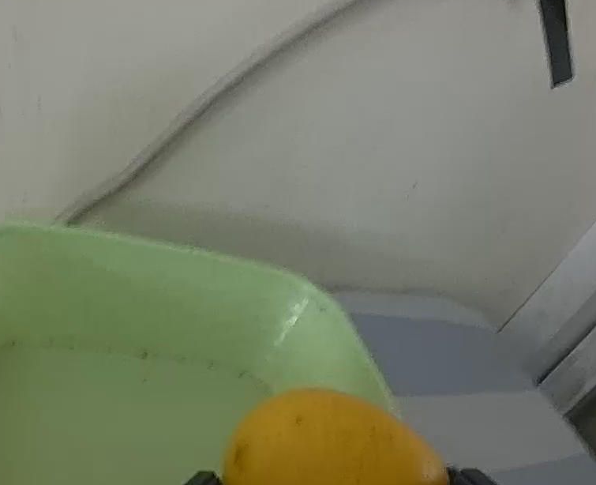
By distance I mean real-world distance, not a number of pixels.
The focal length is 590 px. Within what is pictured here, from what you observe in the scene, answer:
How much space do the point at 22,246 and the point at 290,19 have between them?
0.475 feet

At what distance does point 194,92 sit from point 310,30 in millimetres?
57

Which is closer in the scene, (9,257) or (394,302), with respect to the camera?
(9,257)

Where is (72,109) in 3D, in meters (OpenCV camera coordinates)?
(-0.094, -0.058, 0.230)

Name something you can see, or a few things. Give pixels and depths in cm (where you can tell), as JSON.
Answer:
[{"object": "cream wall", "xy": [19, 1], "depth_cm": 19.1}, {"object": "white cable", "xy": [255, 57]}]

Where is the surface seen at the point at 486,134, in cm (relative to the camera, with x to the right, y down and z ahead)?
(11.1, -6.7, 33.7)

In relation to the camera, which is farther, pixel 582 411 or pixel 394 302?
pixel 582 411

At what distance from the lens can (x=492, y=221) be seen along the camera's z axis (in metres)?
0.398

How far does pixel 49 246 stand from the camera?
0.739 feet

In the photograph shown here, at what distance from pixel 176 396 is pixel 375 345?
0.136 meters

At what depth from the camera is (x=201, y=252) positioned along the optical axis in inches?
10.02

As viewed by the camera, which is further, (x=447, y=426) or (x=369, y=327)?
(x=369, y=327)

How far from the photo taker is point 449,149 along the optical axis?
0.335 meters

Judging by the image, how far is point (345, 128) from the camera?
0.296 meters

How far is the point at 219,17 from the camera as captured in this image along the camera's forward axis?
231 mm

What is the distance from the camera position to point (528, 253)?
0.446m

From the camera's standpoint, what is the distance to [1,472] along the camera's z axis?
0.600 feet

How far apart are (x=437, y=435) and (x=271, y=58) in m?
0.210
